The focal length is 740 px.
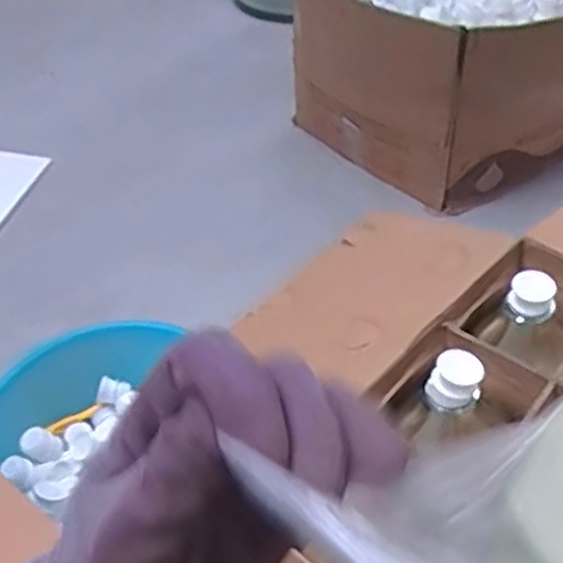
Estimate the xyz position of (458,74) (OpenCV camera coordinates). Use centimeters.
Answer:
(28.4, -32.9, 119.4)

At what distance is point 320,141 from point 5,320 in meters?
0.753

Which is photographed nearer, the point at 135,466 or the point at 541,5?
the point at 135,466

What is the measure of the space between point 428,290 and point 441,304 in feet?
0.066

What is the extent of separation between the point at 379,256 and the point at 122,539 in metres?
0.691

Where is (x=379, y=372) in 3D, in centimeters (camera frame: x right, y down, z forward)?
(9.4, 8.7, 70.1)

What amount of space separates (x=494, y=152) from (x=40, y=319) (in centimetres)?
90.4

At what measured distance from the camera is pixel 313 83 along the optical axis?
1.492 meters

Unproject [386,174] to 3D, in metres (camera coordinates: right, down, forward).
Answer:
(0.200, -0.202, 1.417)

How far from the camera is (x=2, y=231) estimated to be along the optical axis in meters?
1.489

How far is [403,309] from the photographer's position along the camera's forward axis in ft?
2.508

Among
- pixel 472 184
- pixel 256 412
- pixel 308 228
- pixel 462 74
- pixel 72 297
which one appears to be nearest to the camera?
pixel 256 412

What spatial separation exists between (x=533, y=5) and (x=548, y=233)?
2.817ft

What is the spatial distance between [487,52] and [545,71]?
4.84 inches

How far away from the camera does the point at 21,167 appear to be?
63.42 inches

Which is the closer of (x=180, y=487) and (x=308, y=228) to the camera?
(x=180, y=487)

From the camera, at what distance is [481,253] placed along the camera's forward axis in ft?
2.583

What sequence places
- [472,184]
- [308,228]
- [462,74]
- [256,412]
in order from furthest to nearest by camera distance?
[308,228] > [472,184] > [462,74] > [256,412]

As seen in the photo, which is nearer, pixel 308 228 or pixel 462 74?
pixel 462 74

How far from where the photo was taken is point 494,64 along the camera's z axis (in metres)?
1.191

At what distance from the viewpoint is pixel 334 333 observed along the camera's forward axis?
0.756 meters

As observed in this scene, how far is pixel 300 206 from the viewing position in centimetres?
171.1

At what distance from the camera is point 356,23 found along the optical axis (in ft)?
4.250
